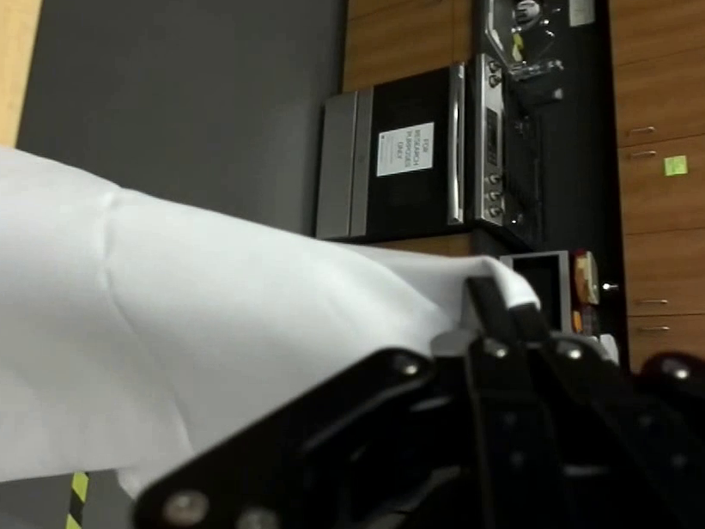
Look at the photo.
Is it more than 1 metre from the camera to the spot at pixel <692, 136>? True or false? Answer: True.
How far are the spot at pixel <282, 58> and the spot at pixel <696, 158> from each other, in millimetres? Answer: Roughly 1756 millimetres.
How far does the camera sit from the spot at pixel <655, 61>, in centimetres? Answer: Roughly 240.7 centimetres.
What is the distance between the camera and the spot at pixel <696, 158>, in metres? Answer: Roughly 2.186 metres.
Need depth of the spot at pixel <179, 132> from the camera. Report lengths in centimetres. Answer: Roughly 226.5 centimetres.
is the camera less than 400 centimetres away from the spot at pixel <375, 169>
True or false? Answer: True.
